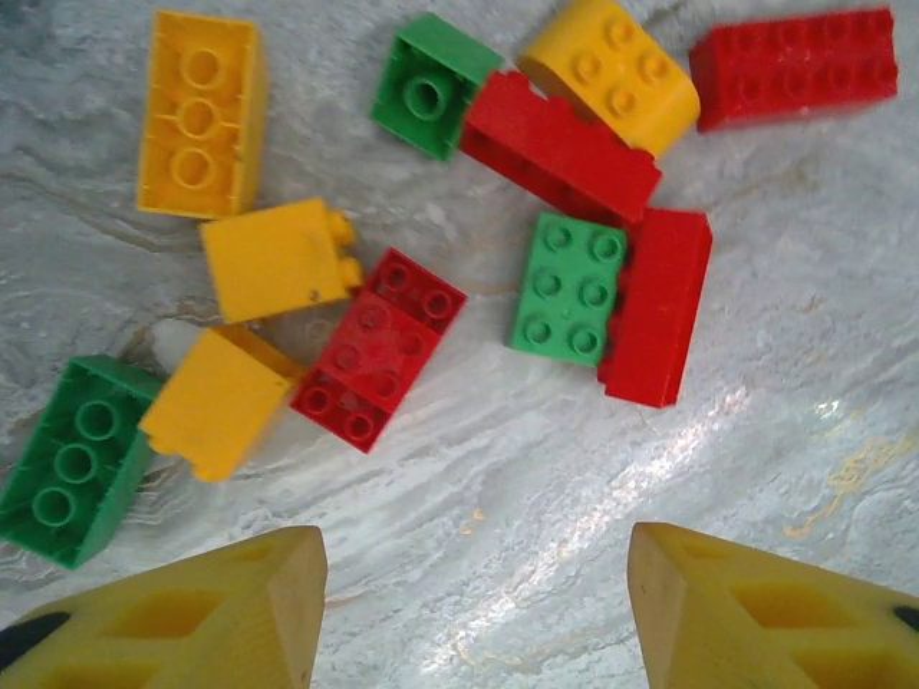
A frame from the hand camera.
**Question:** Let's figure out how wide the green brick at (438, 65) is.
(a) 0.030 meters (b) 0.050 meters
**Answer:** a

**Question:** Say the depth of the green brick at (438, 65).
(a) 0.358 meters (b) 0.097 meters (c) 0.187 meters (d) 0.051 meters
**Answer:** c

